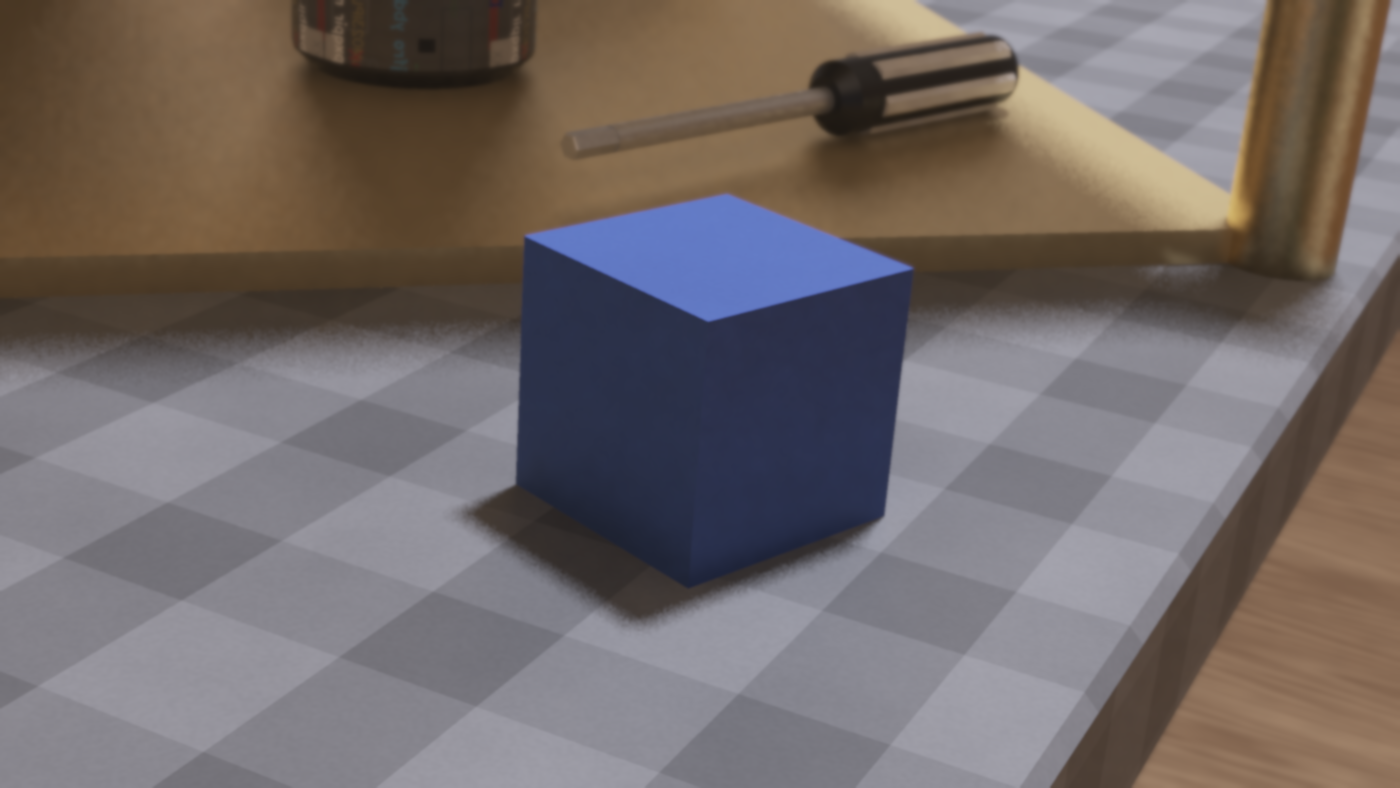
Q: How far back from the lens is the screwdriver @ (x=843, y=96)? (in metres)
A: 0.396
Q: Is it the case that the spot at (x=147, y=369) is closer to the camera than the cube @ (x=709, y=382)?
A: no
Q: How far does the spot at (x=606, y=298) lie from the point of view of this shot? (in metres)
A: 0.239
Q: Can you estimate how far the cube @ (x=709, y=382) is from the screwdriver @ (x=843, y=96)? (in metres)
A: 0.179
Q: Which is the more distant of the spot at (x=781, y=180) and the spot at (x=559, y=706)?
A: spot at (x=781, y=180)
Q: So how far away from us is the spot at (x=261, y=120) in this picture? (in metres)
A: 0.388
